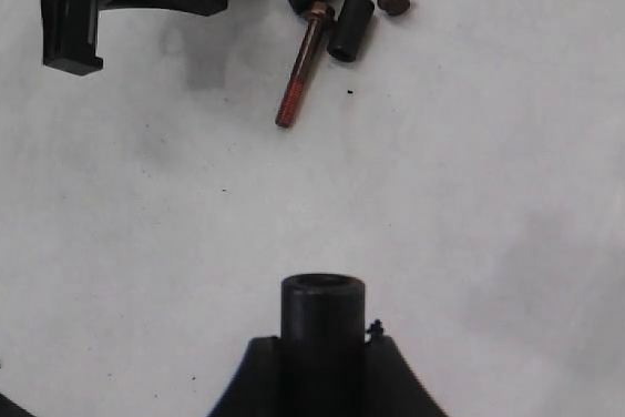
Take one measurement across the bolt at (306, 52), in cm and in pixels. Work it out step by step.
Real size ~ 7.4 cm
Edge pixels: (277, 124), (326, 4)
Size in the image = sqrt((326 - 277)**2 + (124 - 4)**2) = 130 px
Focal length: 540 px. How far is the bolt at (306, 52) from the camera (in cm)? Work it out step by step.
Depth = focal length * real size / size in the image = 540 * 7.4 / 130 = 30.7 cm
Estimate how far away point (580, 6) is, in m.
0.308
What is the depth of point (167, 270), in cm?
31.9
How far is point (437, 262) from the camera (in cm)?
29.8
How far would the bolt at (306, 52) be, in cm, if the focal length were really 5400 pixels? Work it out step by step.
Depth = focal length * real size / size in the image = 5400 * 7.4 / 130 = 307.4 cm
